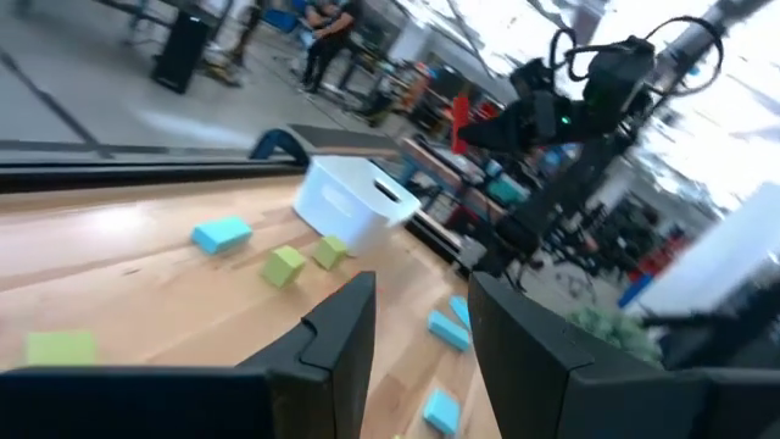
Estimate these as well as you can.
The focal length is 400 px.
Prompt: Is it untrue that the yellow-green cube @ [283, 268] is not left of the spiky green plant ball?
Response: Yes.

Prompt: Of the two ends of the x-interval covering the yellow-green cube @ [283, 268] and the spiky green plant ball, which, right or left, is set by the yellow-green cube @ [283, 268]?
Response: Left.

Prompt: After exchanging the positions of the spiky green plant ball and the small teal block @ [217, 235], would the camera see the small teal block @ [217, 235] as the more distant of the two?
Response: Yes.

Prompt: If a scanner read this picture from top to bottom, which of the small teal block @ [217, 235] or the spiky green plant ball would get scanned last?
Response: The spiky green plant ball.

